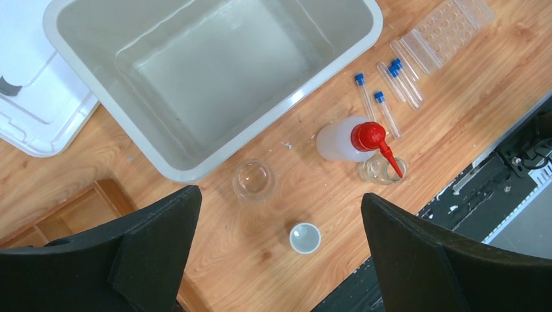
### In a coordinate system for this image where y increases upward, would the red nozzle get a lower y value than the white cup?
no

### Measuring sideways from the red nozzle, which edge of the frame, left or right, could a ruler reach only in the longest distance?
left

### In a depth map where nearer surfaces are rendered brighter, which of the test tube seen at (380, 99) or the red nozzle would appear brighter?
the red nozzle

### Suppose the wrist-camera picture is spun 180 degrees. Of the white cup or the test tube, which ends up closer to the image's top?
the white cup

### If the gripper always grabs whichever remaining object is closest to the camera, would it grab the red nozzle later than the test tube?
no

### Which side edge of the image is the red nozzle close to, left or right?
right

